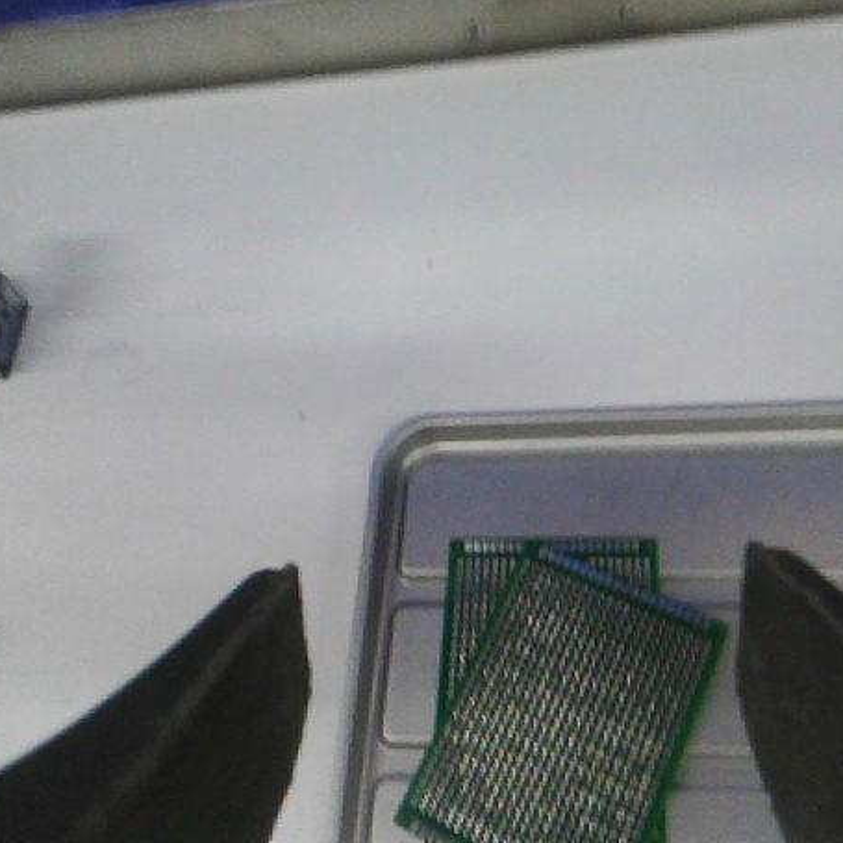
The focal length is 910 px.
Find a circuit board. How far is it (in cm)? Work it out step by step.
Location: (562, 721)
Edge pixels: (461, 685), (675, 768)
Size in pixels = √((675 - 461)² + (768 - 685)²) = 230 px
Real size ≈ 5.9 cm
Distance from the camera = focal length × real size / size in pixels = 910 × 5.9 / 230 = 23.3 cm
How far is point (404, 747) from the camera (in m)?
0.243
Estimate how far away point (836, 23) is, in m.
0.343
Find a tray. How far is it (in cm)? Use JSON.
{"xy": [658, 432], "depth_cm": 27.3}
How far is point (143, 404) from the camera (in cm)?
31.2
